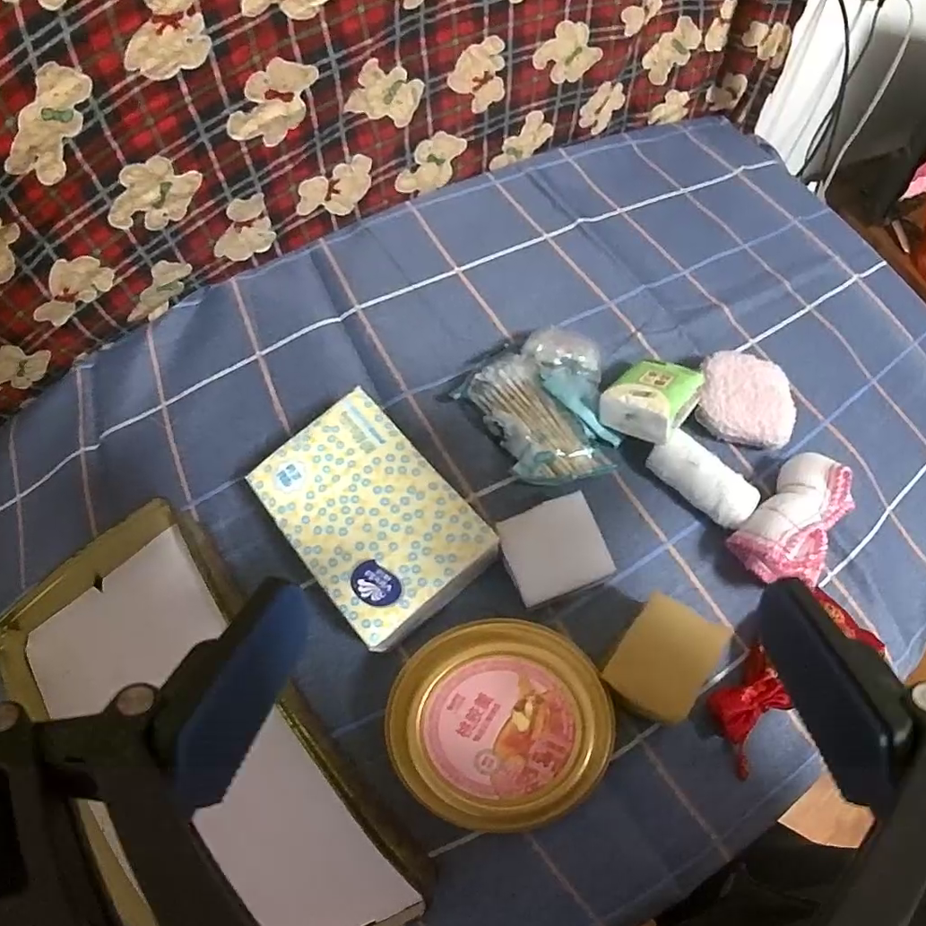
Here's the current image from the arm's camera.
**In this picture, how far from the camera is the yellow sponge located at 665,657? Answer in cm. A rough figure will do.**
Approximately 28 cm

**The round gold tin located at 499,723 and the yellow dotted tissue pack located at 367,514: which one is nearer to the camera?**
The round gold tin

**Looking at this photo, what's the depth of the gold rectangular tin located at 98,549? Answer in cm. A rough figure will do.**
Approximately 27 cm

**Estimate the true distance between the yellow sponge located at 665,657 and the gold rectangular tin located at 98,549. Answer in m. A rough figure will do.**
Approximately 0.36 m

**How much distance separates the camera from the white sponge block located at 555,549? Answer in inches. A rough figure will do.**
Approximately 12 in

